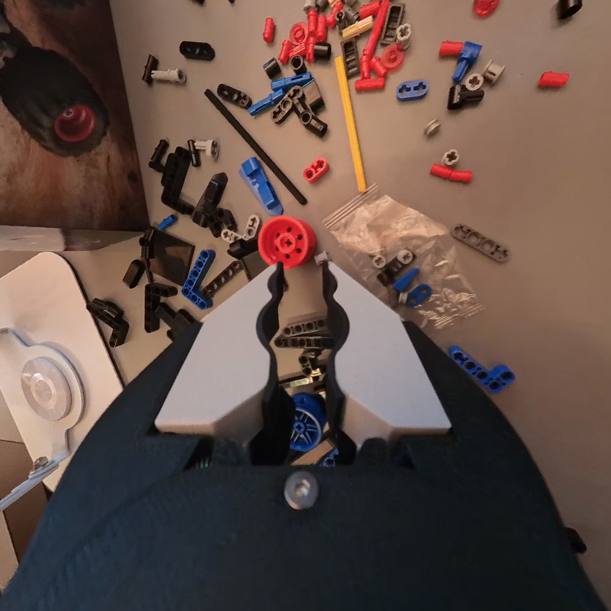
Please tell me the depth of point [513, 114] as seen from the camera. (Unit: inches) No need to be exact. approx. 5 inches
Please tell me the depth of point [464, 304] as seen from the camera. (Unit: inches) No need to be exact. approx. 6 inches
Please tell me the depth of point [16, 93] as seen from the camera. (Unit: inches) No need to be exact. approx. 5 inches
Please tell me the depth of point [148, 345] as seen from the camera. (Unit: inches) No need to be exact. approx. 9 inches
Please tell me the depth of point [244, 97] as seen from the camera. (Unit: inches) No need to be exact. approx. 7 inches
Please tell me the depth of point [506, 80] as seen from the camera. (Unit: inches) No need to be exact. approx. 5 inches
